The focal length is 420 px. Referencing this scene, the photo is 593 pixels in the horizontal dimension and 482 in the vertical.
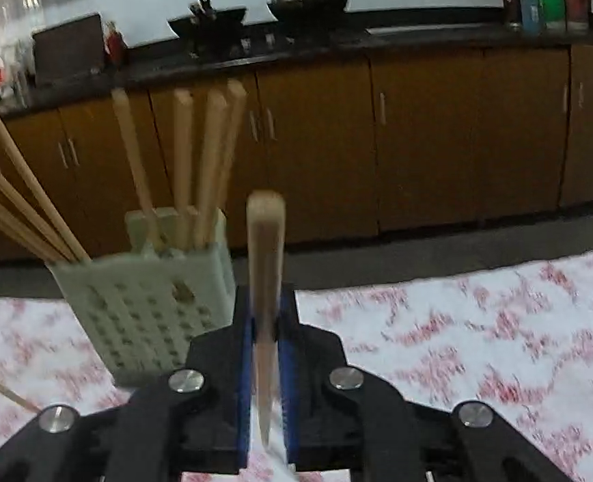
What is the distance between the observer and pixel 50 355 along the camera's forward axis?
387mm

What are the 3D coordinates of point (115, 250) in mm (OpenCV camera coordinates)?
(-760, 52, 1662)

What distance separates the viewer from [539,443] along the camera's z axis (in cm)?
25.4

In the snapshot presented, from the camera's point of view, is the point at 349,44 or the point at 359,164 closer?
the point at 349,44

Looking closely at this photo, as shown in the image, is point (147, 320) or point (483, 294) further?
point (483, 294)

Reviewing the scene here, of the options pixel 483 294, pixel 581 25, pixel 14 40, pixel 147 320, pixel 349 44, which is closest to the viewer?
pixel 147 320

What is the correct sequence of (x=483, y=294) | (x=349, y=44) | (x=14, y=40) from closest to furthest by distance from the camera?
(x=483, y=294) → (x=349, y=44) → (x=14, y=40)

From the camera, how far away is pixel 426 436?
7.1cm

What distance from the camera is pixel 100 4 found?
1635 mm

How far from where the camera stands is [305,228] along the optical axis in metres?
1.601

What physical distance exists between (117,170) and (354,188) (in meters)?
0.893

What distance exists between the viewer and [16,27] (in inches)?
65.37

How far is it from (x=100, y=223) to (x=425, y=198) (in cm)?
130.2

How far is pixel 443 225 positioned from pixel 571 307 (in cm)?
129.3

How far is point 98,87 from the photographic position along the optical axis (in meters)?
1.333

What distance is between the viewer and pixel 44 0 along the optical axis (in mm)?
1602

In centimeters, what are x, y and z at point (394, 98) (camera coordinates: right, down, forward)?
(33.9, -47.6, 133.9)

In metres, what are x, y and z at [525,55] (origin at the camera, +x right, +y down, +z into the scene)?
(0.839, -0.632, 1.237)

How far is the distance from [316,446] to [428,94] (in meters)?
1.439

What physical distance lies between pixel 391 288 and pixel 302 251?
4.061 feet

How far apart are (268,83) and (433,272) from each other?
873 millimetres

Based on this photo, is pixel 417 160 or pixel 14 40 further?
pixel 14 40

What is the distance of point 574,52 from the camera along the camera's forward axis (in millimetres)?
1207
